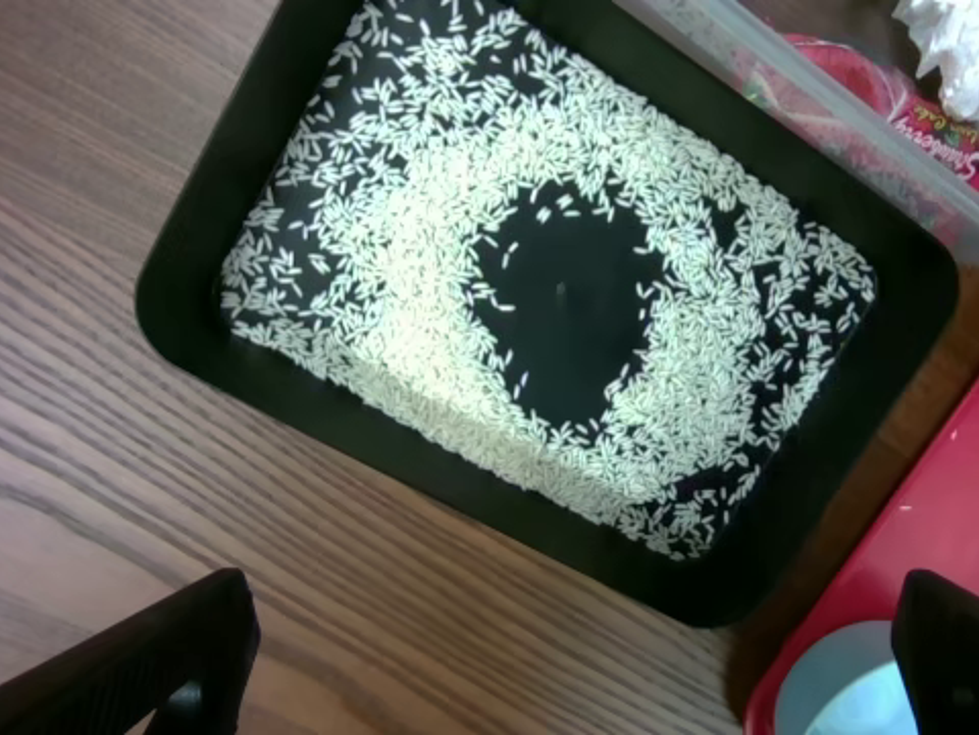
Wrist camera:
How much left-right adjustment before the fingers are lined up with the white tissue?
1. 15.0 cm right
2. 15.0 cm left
1
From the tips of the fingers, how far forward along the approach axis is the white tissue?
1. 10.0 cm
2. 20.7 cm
2
